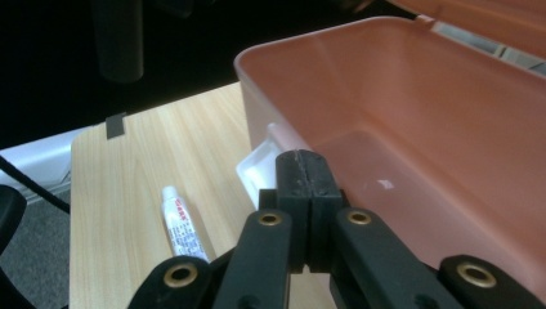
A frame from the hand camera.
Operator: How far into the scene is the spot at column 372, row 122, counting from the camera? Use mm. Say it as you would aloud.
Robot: three hundred thirteen millimetres
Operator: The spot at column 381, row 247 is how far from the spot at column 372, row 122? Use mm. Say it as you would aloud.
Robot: two hundred seventy-four millimetres
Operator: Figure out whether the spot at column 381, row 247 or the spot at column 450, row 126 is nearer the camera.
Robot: the spot at column 381, row 247
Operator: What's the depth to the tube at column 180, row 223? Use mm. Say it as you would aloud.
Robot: two hundred thirty-four millimetres
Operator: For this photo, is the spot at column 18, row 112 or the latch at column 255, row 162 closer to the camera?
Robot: the latch at column 255, row 162
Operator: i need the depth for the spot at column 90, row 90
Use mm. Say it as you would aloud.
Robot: one thousand nineteen millimetres
